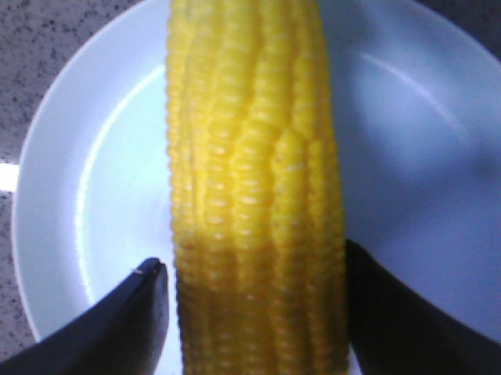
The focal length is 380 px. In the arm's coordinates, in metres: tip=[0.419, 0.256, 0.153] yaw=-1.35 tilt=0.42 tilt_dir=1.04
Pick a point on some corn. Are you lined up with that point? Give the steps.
Corn: pixel (258, 230)
Going straight down, the gripper lands at: (257, 284)
Offset right in the picture ≈ 0.009 m
Offset up in the picture ≈ 0.022 m
Picture right, in the arm's axes = (cos(yaw), sin(yaw)) = (cos(-1.35), sin(-1.35)) = (0.219, -0.976)
Picture up, in the arm's axes = (-sin(yaw), cos(yaw)) = (0.976, 0.219)
Move = offset right * picture right + offset up * picture up = 0.009 * (0.219, -0.976) + 0.022 * (0.976, 0.219) = (0.023, -0.004) m
Goal = tip + move = (0.419, 0.256) + (0.023, -0.004) = (0.442, 0.252) m
Distance to move = sqrt(0.023^2 + (-0.004)^2) = 0.023 m
Lined up (within 0.02 m)? 0.023 >= 0.02, so no
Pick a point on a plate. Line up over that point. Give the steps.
Plate: pixel (416, 86)
Going straight down, the gripper lands at: (257, 284)
Offset right in the picture ≈ 0.045 m
Offset up in the picture ≈ 0.058 m
Picture right, in the arm's axes = (cos(yaw), sin(yaw)) = (cos(-1.35), sin(-1.35)) = (0.219, -0.976)
Picture up, in the arm's axes = (-sin(yaw), cos(yaw)) = (0.976, 0.219)
Move = offset right * picture right + offset up * picture up = 0.045 * (0.219, -0.976) + 0.058 * (0.976, 0.219) = (0.066, -0.031) m
Goal = tip + move = (0.419, 0.256) + (0.066, -0.031) = (0.485, 0.225) m
Distance to move = sqrt(0.066^2 + (-0.031)^2) = 0.073 m
Lined up to begin with (within 0.02 m)? 0.073 >= 0.02, so no
